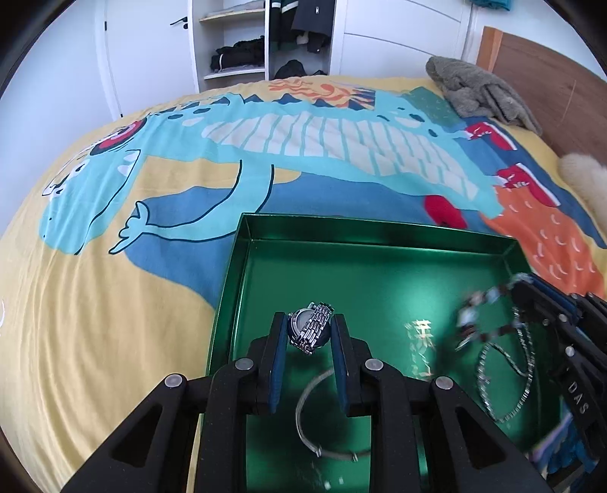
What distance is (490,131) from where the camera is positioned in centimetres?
34.8

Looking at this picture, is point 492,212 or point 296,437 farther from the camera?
point 492,212

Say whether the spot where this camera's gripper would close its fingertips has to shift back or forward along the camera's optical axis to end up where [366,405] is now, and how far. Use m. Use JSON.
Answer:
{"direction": "back", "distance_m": 0.065}

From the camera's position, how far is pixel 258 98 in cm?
45.4

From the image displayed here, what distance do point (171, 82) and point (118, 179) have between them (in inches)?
56.30

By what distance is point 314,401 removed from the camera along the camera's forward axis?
0.432 feet

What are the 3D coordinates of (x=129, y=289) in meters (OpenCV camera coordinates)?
(-0.162, 0.028, 0.165)

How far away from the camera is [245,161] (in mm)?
276

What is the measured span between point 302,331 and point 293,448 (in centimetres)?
8.3

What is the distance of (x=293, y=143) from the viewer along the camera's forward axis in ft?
0.987

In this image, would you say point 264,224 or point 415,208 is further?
point 415,208

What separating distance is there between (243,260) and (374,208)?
14.0cm

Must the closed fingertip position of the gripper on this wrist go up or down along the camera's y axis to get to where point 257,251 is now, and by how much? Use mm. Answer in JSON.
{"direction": "up", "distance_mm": 41}

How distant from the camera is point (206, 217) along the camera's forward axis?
0.219 meters

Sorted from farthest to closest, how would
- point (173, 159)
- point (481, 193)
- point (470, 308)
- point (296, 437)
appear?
point (173, 159) → point (481, 193) → point (470, 308) → point (296, 437)

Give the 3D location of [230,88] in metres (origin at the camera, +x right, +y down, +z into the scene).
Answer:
(-0.247, -0.538, 0.564)

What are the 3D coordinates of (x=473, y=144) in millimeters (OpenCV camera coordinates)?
(348, -241, 359)

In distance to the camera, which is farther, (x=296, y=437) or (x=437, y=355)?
(x=437, y=355)

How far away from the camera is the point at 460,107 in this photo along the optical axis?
0.395 meters

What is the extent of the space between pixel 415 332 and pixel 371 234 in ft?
0.296

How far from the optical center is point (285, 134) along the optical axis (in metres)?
0.320

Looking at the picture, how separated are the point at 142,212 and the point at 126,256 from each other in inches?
2.50

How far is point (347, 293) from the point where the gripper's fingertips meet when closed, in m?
0.059

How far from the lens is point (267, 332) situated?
0.522 ft

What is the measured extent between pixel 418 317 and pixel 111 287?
279 mm

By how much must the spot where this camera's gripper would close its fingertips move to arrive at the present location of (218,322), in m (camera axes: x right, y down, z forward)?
(-0.055, 0.005, 0.003)

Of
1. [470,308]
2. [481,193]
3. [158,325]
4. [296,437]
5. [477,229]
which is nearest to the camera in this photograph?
[296,437]
